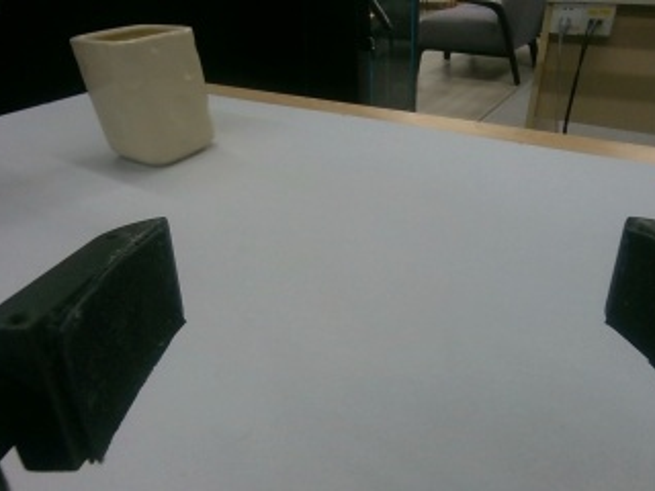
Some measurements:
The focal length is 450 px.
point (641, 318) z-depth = 7.7 centimetres.
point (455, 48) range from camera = 316.0 centimetres.
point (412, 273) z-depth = 26.3 centimetres.
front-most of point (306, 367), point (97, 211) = Point (306, 367).
